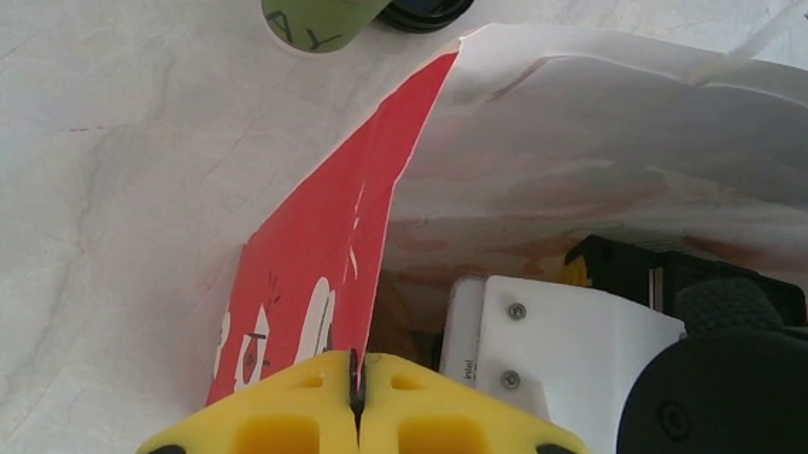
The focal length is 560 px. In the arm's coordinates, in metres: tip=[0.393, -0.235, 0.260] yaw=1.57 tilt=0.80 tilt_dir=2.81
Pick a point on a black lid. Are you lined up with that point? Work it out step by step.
Black lid: at (430, 3)
Spot straight below the gripper: (226, 354)
Offset right in the picture ≈ 0.127 m
Offset up in the picture ≈ 0.232 m
Picture right, in the arm's axes = (cos(yaw), sin(yaw)) = (cos(1.57), sin(1.57)) = (0.001, 1.000)
Picture up, in the arm's axes = (-sin(yaw), cos(yaw)) = (-1.000, 0.001)
Move = offset right × picture right + offset up × picture up = 0.127 × (0.001, 1.000) + 0.232 × (-1.000, 0.001) = (-0.232, 0.127) m
New position = tip + move = (0.393, -0.235) + (-0.232, 0.127) = (0.161, -0.108) m
Distance to move = √((-0.232)² + 0.127²) = 0.264 m
Lined up (within 0.02 m)? 0.264 ≥ 0.02, so no
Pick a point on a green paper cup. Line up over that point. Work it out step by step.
Green paper cup: at (317, 9)
Spot straight below the gripper: (226, 354)
Offset right in the picture ≈ 0.032 m
Offset up in the picture ≈ 0.178 m
Picture right, in the arm's axes = (cos(yaw), sin(yaw)) = (cos(1.57), sin(1.57)) = (0.001, 1.000)
Picture up, in the arm's axes = (-sin(yaw), cos(yaw)) = (-1.000, 0.001)
Move = offset right × picture right + offset up × picture up = 0.032 × (0.001, 1.000) + 0.178 × (-1.000, 0.001) = (-0.178, 0.032) m
New position = tip + move = (0.393, -0.235) + (-0.178, 0.032) = (0.215, -0.203) m
Distance to move = √((-0.178)² + 0.032²) = 0.181 m
Already lined up (within 0.02 m)? 0.181 ≥ 0.02, so no
